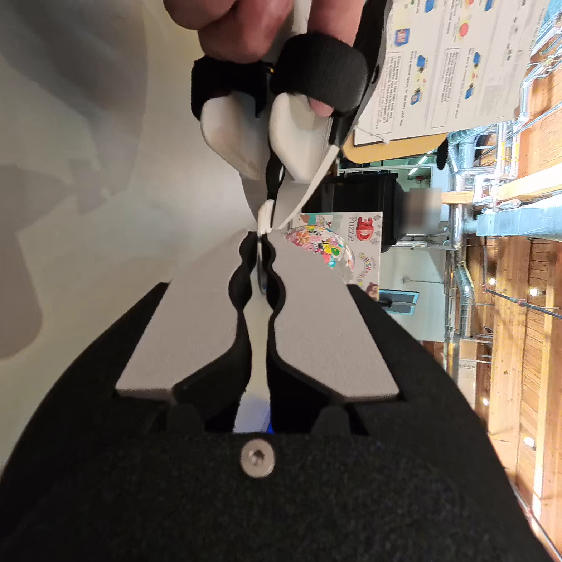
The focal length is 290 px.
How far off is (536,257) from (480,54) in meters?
5.252

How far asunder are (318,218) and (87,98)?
54.7cm

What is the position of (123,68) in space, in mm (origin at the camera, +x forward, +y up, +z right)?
(149, 123, -91)

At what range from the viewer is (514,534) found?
5.1 cm

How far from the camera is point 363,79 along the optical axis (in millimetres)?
121

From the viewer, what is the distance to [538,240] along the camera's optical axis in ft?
14.732

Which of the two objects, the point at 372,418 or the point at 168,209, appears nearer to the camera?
the point at 372,418

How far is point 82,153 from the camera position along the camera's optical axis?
130 millimetres

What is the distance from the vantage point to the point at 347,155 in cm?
54.0

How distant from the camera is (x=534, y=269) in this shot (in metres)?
4.622

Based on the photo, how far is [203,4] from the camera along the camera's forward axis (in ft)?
0.309

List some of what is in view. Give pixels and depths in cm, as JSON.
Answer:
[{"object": "puzzle box", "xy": [359, 242], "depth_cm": 63.5}]

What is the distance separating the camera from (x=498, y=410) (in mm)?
5131

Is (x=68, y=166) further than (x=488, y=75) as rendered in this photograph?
No

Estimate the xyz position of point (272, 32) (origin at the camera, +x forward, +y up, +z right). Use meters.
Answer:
(0.107, 0.099, -0.004)

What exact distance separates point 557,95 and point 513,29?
511.2cm

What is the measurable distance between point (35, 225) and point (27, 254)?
13 mm

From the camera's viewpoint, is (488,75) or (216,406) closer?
(216,406)
